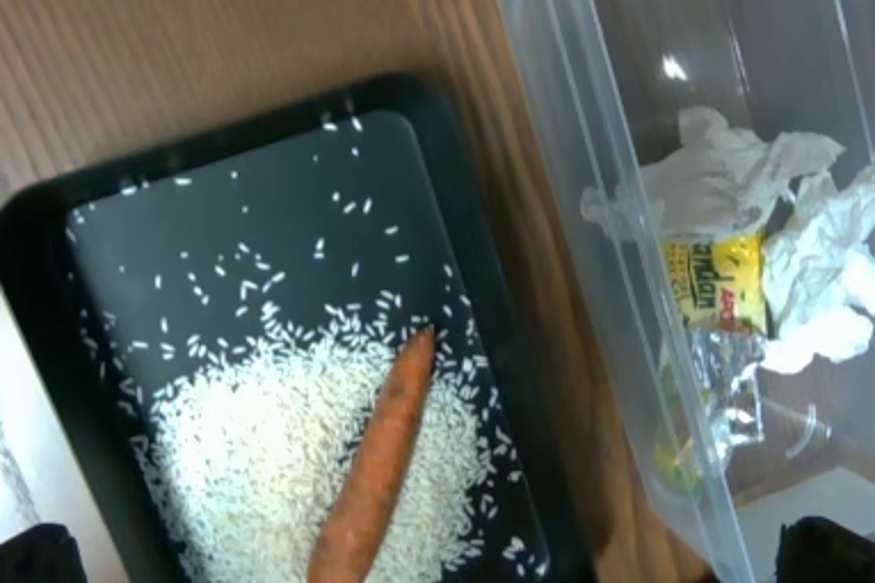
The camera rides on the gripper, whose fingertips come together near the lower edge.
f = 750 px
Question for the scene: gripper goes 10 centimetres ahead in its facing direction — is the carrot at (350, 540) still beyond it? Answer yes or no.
Yes.
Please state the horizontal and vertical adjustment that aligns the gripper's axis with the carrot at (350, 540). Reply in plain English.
The gripper should go 3.1 centimetres left and 16.6 centimetres down.
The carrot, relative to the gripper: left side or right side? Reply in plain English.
Going by the photo, left.
